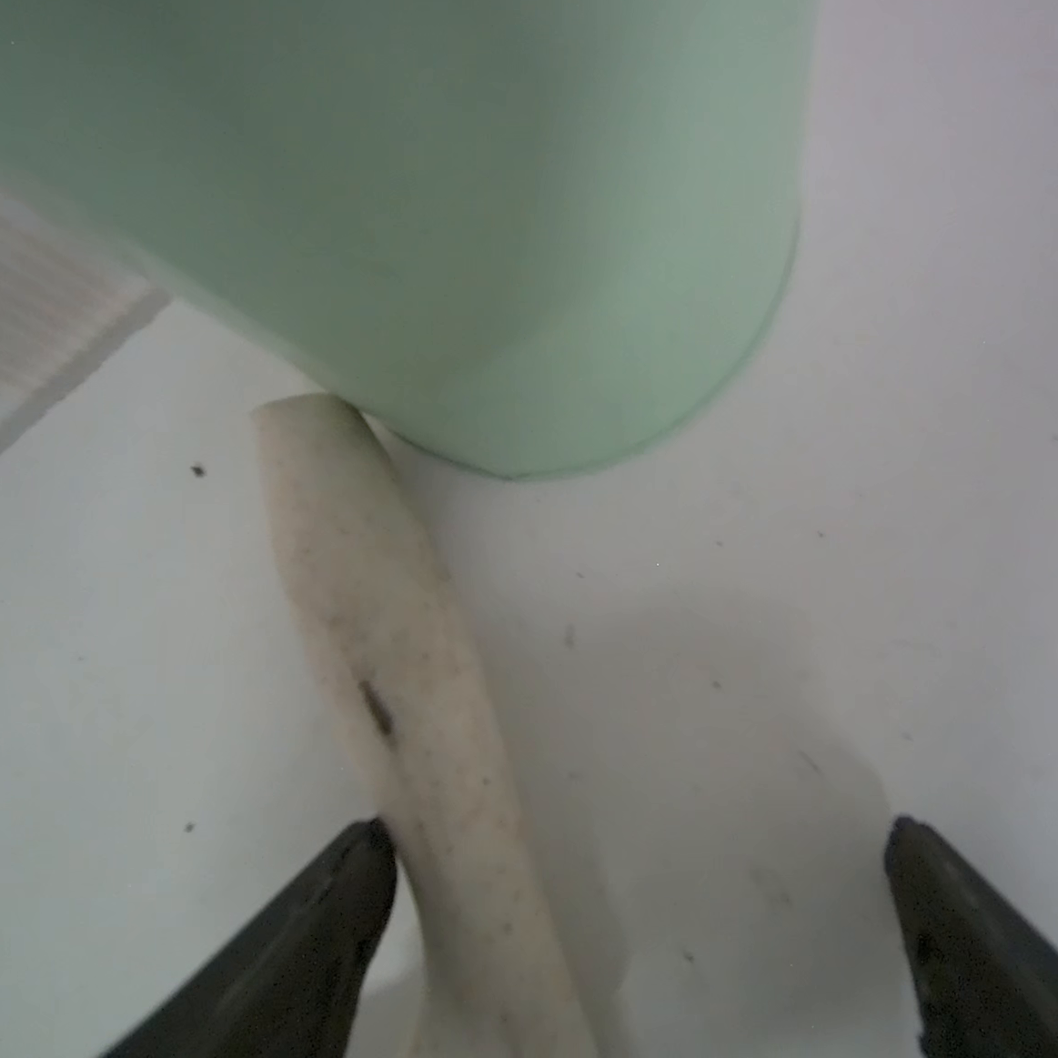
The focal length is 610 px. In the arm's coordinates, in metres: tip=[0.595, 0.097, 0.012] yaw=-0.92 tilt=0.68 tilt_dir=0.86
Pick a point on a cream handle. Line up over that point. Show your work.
Cream handle: pixel (392, 648)
Where the gripper would land: (632, 842)
Gap right in the picture ≈ -0.039 m
Gap up in the picture ≈ 0.030 m
Picture right, in the arm's axes = (cos(yaw), sin(yaw)) = (cos(-0.92), sin(-0.92)) = (0.606, -0.796)
Picture up, in the arm's axes = (-sin(yaw), cos(yaw)) = (0.796, 0.606)
Move = gap right × picture right + gap up × picture up = -0.039 × (0.606, -0.796) + 0.030 × (0.796, 0.606) = (0.000, 0.049) m
New position = tip + move = (0.595, 0.097) + (0.000, 0.049) = (0.595, 0.146) m
Distance to move = √(0.000² + 0.049²) = 0.049 m
Lined up before moving (within 0.02 m)? 0.049 ≥ 0.02, so no
